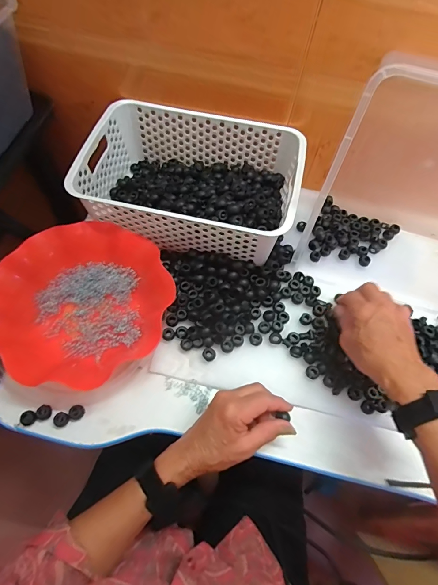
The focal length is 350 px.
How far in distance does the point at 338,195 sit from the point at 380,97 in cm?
15.7

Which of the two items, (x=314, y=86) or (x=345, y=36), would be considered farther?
(x=314, y=86)

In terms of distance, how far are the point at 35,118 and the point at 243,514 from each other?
663 millimetres

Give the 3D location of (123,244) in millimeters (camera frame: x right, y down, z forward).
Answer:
(-138, -70, 506)

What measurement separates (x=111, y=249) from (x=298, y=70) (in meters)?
0.35

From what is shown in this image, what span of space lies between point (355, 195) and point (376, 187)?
0.03 m

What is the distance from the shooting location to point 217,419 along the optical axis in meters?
0.39

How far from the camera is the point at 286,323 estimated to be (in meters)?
0.50

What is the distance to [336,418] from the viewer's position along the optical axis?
459 mm

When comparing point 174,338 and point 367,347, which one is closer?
point 367,347

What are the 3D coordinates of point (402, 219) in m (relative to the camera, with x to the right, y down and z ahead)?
(0.309, -0.123, 0.589)

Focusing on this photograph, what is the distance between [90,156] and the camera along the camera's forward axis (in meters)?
0.51

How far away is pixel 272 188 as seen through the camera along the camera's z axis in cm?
54.7

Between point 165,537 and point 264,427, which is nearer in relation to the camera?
point 264,427

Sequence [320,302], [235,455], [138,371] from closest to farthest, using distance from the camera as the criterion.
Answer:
1. [235,455]
2. [138,371]
3. [320,302]

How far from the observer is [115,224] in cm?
49.0

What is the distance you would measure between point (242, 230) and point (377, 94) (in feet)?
0.81

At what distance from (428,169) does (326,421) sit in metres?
0.40

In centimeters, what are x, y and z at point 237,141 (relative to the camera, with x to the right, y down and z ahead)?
(3.0, -24.4, 56.3)

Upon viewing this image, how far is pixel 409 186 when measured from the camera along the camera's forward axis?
55.2 cm

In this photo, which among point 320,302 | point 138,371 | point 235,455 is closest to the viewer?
point 235,455

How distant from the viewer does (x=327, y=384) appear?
468 millimetres

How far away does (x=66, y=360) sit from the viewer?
0.46 m
